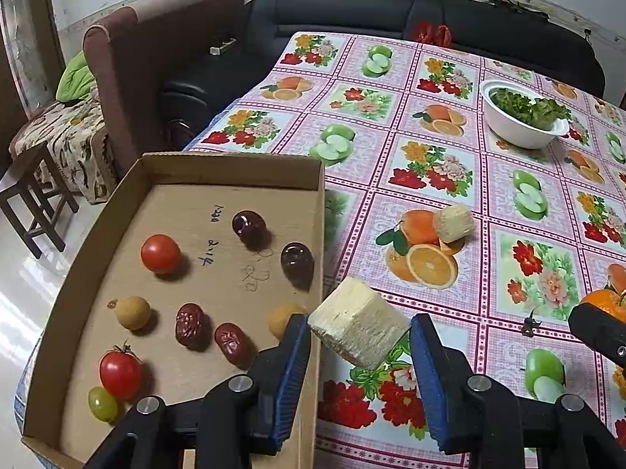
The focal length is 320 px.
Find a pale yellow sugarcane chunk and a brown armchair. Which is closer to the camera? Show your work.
Pale yellow sugarcane chunk: at (356, 322), depth ≈ 11.0 cm
Brown armchair: at (161, 39), depth ≈ 95.8 cm
Depths: 11.0 < 95.8
Closer to the camera: pale yellow sugarcane chunk
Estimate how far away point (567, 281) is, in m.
0.272
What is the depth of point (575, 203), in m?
0.351
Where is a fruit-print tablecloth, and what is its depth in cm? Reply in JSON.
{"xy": [479, 159], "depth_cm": 38.4}
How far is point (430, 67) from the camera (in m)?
0.500
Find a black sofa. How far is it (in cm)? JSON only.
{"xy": [375, 11], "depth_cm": 121.1}
